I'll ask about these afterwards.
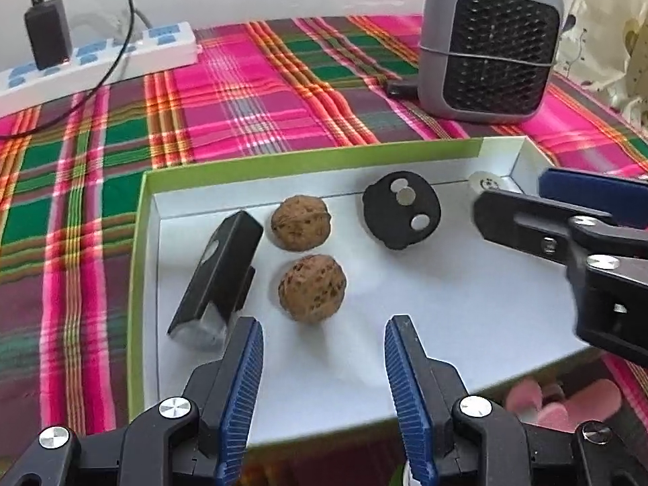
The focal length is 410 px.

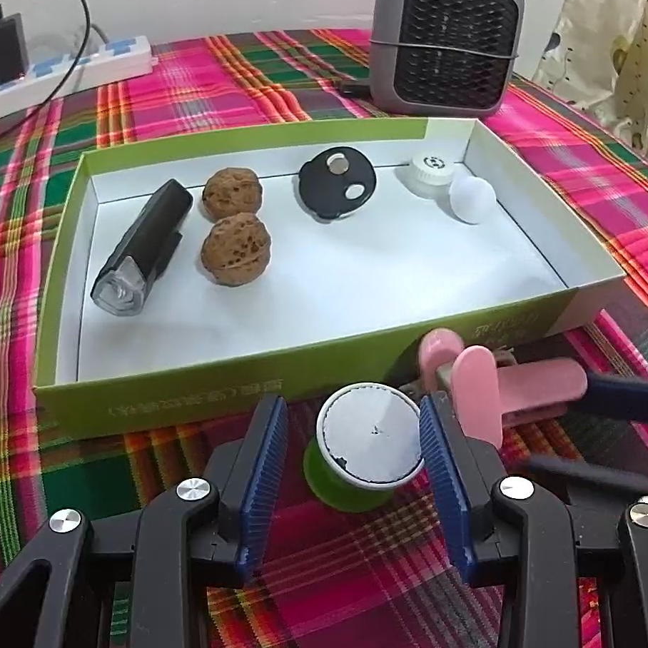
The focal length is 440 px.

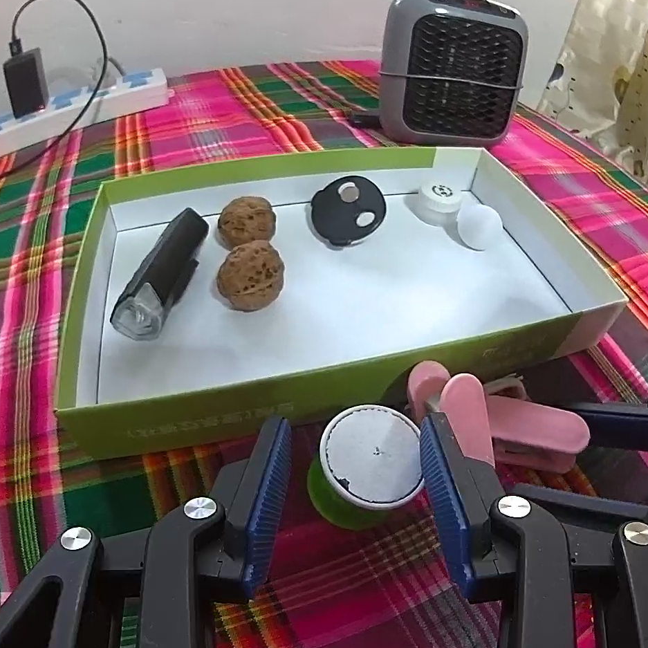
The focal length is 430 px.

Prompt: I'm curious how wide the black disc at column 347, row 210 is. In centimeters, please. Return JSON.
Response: {"answer_cm": 4.2}

